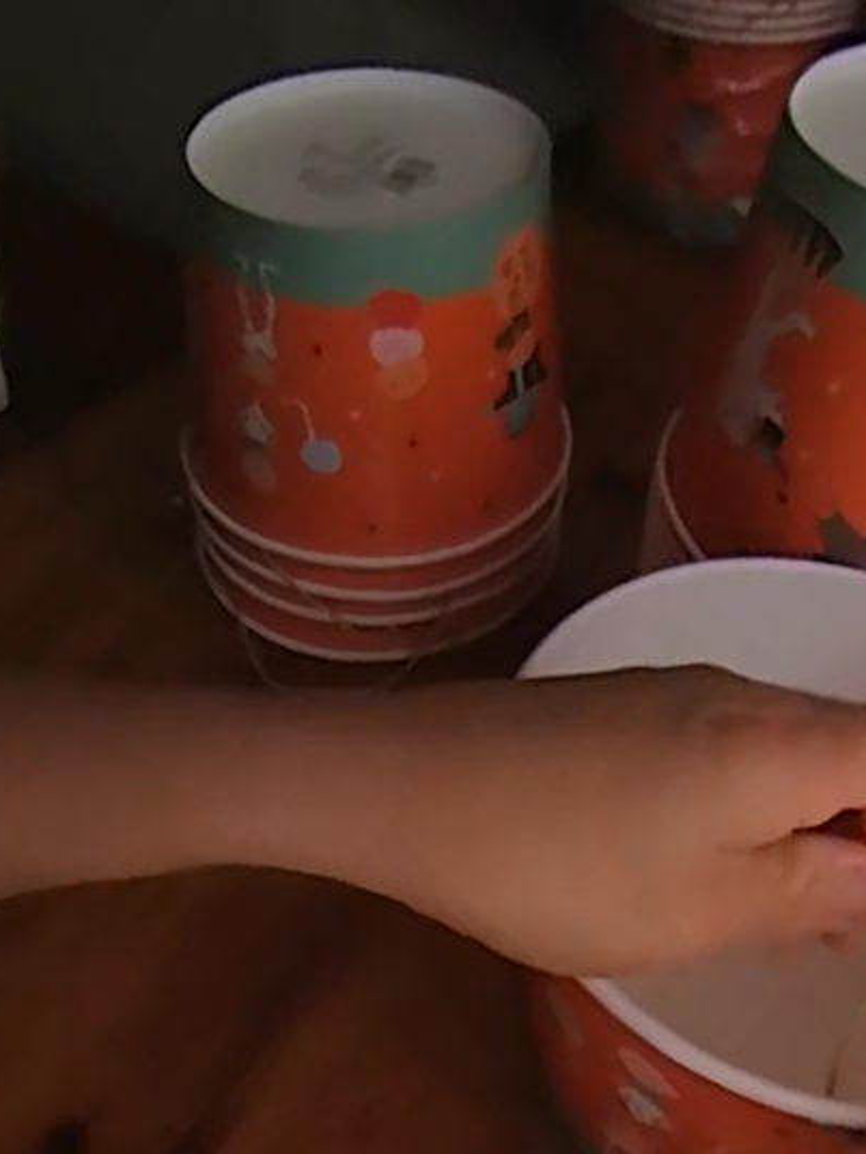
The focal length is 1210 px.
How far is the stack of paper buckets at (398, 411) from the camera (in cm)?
48.0
